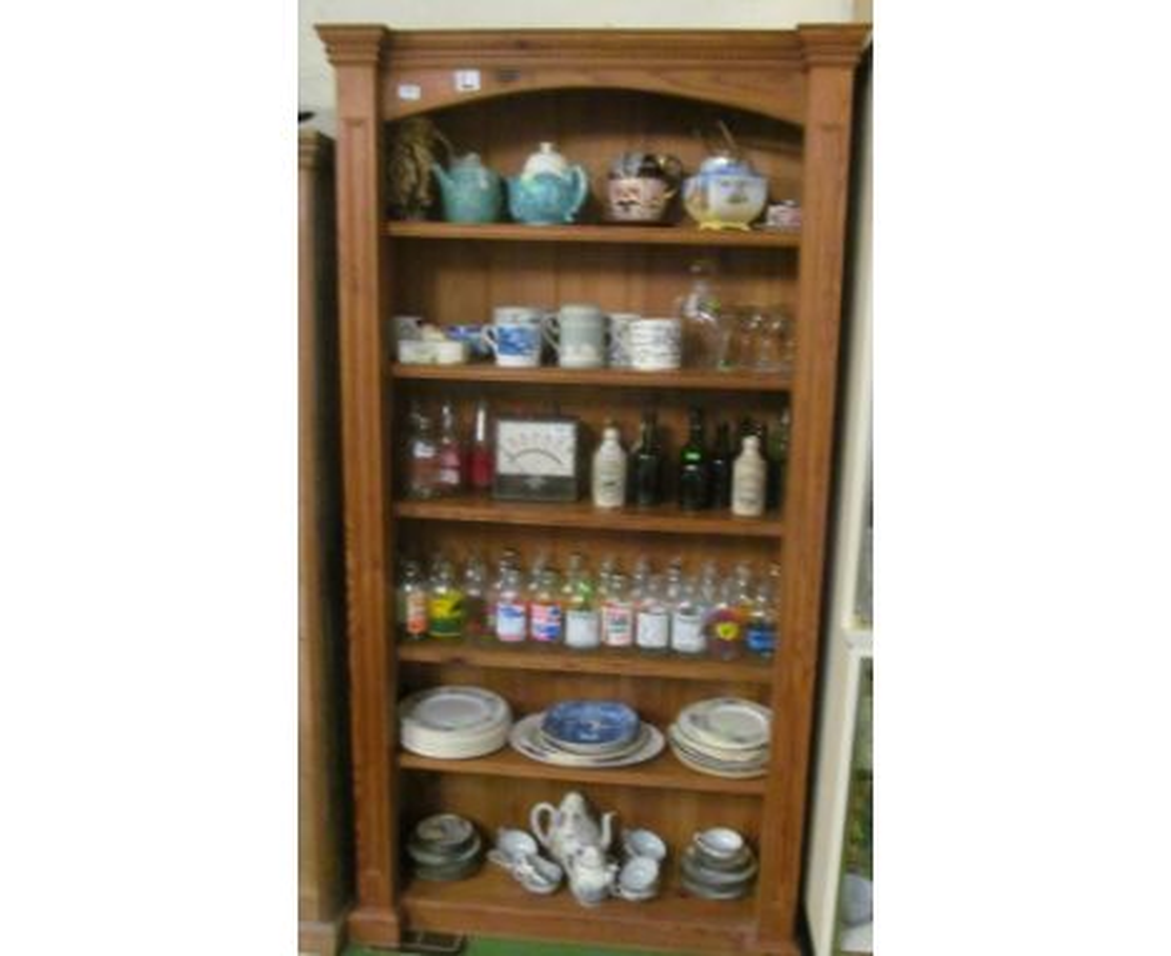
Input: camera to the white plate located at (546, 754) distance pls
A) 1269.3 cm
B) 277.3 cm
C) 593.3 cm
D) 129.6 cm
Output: B) 277.3 cm
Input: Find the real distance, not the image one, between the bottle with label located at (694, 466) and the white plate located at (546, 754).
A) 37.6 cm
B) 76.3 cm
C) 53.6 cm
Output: B) 76.3 cm
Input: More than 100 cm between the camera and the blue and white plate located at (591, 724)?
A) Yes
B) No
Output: A) Yes
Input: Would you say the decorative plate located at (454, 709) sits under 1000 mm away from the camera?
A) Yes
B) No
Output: B) No
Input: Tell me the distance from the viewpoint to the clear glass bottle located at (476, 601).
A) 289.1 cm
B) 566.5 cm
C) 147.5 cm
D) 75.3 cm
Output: A) 289.1 cm
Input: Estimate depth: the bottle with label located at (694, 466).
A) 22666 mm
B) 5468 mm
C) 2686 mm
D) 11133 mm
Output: C) 2686 mm
